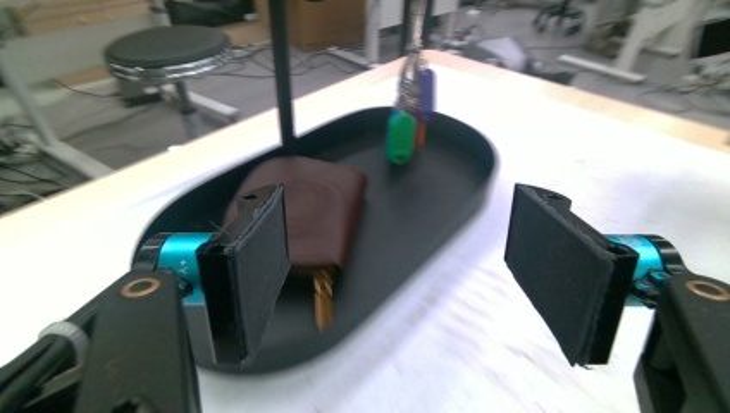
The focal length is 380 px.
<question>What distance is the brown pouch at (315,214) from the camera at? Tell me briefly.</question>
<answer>Around 25.3 centimeters.</answer>
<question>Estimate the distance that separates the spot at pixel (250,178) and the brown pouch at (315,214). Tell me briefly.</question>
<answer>Estimated: 6.9 centimeters.</answer>
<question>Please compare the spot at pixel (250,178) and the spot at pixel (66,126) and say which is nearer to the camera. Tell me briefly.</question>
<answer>The spot at pixel (250,178), by the look of it.</answer>
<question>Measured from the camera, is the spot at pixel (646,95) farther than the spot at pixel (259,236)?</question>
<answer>yep</answer>
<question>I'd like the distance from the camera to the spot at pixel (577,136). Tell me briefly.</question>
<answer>About 39.9 centimeters.</answer>
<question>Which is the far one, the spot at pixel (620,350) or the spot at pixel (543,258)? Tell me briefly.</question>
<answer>I think the spot at pixel (620,350).</answer>
